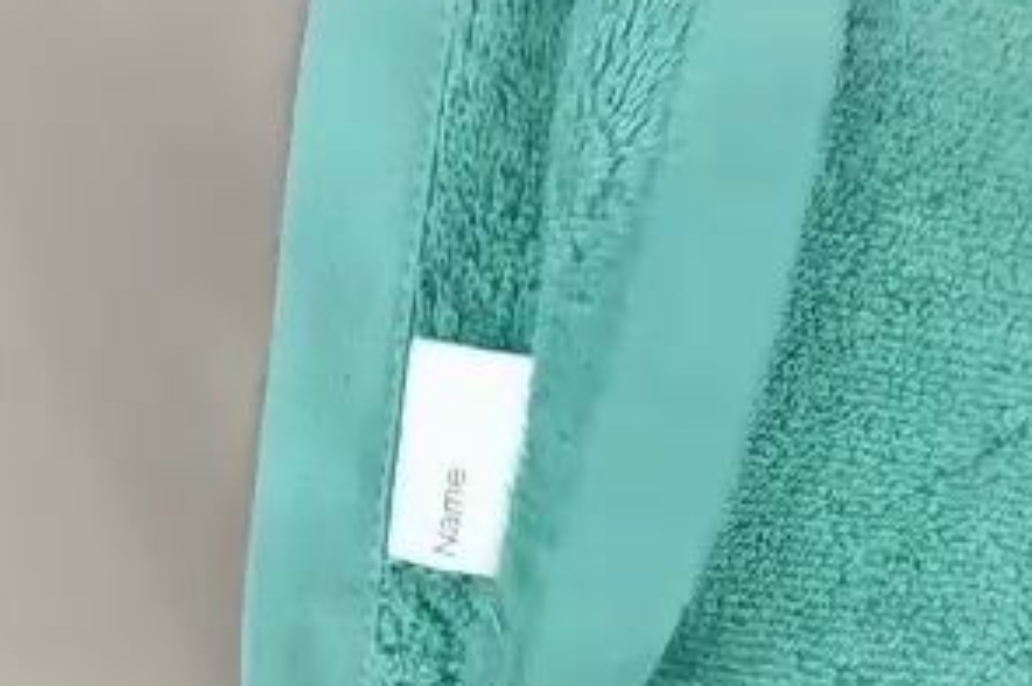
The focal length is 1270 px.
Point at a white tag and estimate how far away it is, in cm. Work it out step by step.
Position in the image: (460, 449)
Edge pixels: (442, 567), (473, 348)
Size in pixels = sqrt((473 - 442)^2 + (567 - 348)^2) = 221 px
Physical size ≈ 3.1 cm
Distance from the camera = focal length * physical size / size in pixels = 1270 * 3.1 / 221 = 17.8 cm
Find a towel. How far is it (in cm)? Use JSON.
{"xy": [918, 54], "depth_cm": 14.8}
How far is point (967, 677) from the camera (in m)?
0.168
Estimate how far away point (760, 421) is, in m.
0.159
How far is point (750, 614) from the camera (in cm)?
16.6
